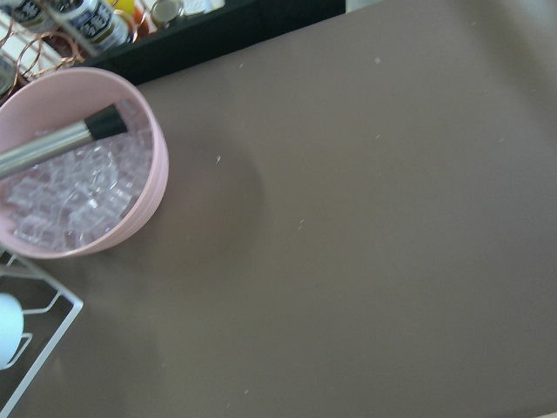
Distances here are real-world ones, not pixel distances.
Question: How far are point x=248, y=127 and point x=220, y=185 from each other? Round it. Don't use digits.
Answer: Seven centimetres

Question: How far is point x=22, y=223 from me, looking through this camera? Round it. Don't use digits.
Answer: Thirty-nine centimetres

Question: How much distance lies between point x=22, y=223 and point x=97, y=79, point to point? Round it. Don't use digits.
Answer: Sixteen centimetres

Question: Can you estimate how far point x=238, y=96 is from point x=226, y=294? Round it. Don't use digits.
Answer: Twenty-two centimetres

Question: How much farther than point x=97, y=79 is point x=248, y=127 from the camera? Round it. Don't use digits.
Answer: Six centimetres

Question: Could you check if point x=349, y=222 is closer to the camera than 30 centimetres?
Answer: No

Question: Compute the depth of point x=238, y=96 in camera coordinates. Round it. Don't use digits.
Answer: Forty-six centimetres

